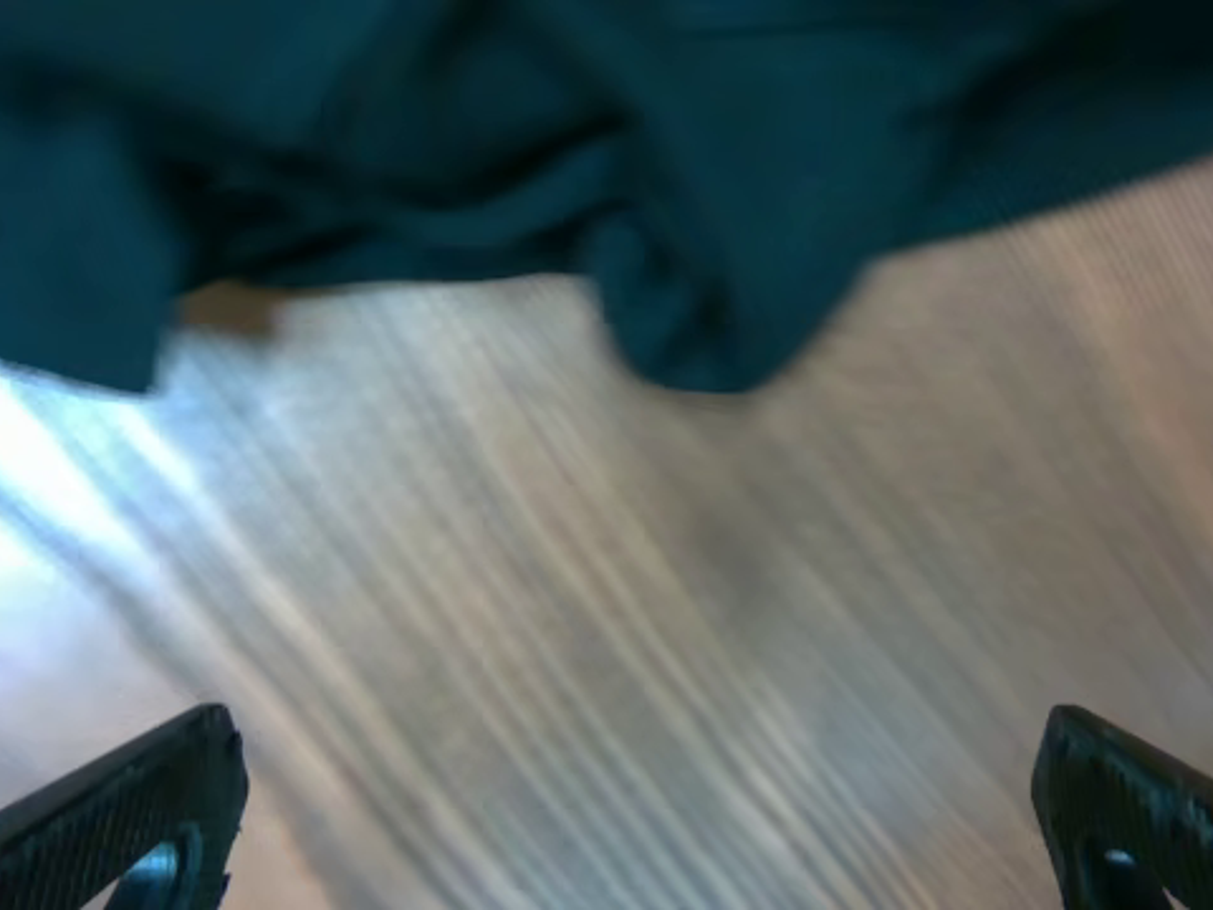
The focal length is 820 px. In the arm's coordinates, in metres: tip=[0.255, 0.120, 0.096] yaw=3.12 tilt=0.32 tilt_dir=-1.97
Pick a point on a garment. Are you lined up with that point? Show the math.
Garment: at (107, 152)
Going straight down, the gripper lands at: (586, 522)
Offset right in the picture ≈ -0.102 m
Offset up in the picture ≈ 0.084 m
Picture right, in the arm's axes = (cos(yaw), sin(yaw)) = (cos(3.12), sin(3.12)) = (-1.000, 0.022)
Picture up, in the arm's axes = (-sin(yaw), cos(yaw)) = (-0.022, -1.000)
Move = offset right × picture right + offset up × picture up = -0.102 × (-1.000, 0.022) + 0.084 × (-0.022, -1.000) = (0.100, -0.086) m
New position = tip + move = (0.255, 0.120) + (0.100, -0.086) = (0.355, 0.034) m
Length of the move = √(0.100² + (-0.086)²) = 0.132 m
Lined up (within 0.02 m)? 0.132 ≥ 0.02, so no
